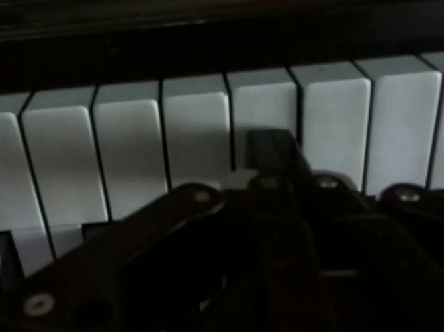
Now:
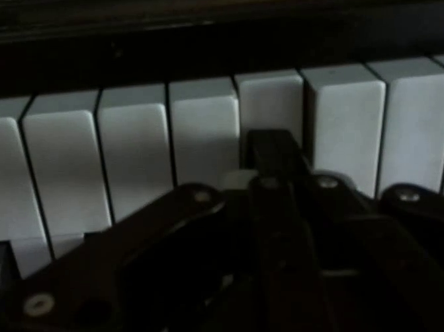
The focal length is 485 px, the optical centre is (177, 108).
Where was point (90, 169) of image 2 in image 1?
[86, 162]
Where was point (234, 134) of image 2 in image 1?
[224, 128]
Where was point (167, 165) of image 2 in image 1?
[160, 157]
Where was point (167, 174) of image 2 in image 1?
[160, 166]
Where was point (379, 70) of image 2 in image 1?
[366, 68]
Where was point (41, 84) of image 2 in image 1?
[40, 80]
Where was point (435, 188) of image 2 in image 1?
[423, 183]
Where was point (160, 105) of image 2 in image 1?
[153, 101]
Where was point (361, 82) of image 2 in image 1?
[347, 79]
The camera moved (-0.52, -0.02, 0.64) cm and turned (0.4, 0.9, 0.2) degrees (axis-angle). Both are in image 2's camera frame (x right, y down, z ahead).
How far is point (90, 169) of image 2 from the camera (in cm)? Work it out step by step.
Match in image 1: (86, 162)
Lens distortion: small
Corrected for the turn = (86, 162) rotated by (-0.4, -0.9, -0.2) degrees = (78, 166)
Disparity in x = 78 - 90 = -12 px
Pixels from centre = 78 - 177 = -99 px
Depth = (focal length · move right - pixels from centre · move ahead) / disparity = (485 · (-0.52) - (-99) · 0.64) / (-12) = (-252.2 - (-63.36)) / (-12) = -188.84 / (-12) = 15.7 cm
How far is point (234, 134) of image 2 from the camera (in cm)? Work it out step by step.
Match in image 1: (224, 128)
Lens distortion: small
Corrected for the turn = (224, 128) rotated by (-0.4, -0.9, -0.2) degrees = (216, 131)
Disparity in x = 216 - 234 = -18 px
Pixels from centre = 216 - 177 = 39 px
Depth = (focal length · move right - pixels from centre · move ahead) / disparity = (485 · (-0.52) - 39 · 0.64) / (-18) = (-252.2 - 24.96) / (-18) = -277.16 / (-18) = 15.4 cm
